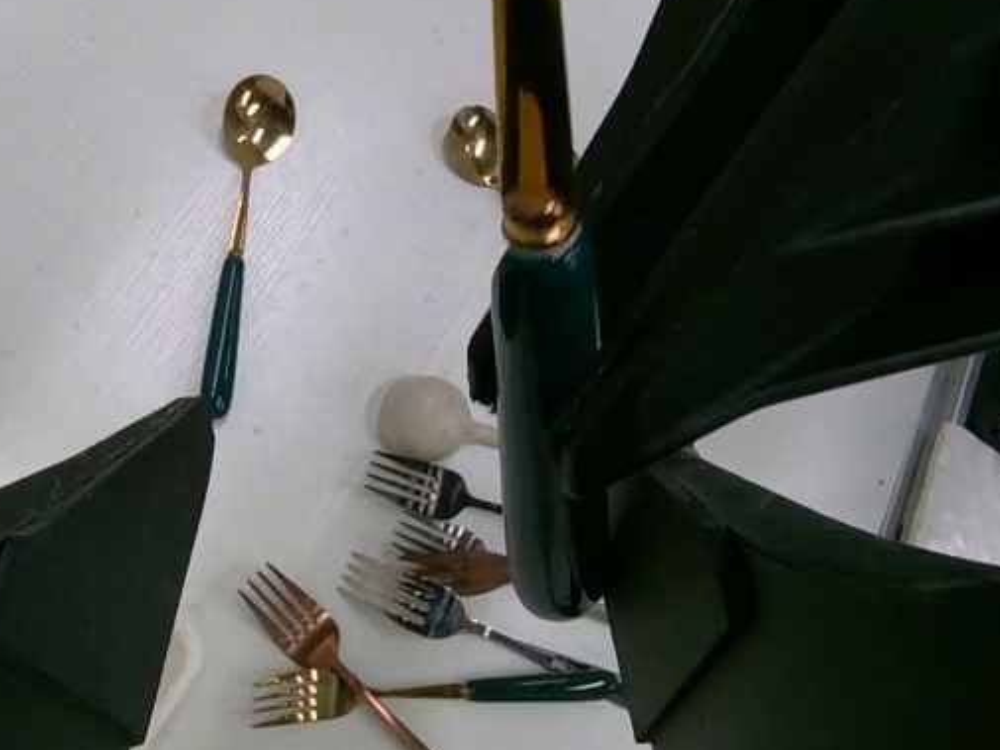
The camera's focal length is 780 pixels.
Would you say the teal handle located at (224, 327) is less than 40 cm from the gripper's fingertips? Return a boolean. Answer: True
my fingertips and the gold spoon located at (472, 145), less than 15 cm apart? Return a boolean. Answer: False
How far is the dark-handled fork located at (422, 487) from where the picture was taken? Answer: The depth of the dark-handled fork located at (422, 487) is 40.3 cm.
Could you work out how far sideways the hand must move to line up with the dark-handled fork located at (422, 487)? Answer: The horizontal offset in the image from the tool tip to the dark-handled fork located at (422, 487) is 0.9 cm to the right.
